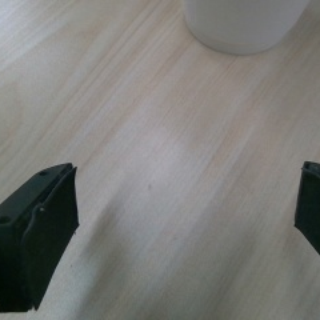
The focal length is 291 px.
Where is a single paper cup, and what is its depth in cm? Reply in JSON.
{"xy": [244, 23], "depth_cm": 13.7}
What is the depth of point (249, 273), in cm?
11.8
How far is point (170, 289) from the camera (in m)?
0.12
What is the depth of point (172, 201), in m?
0.13
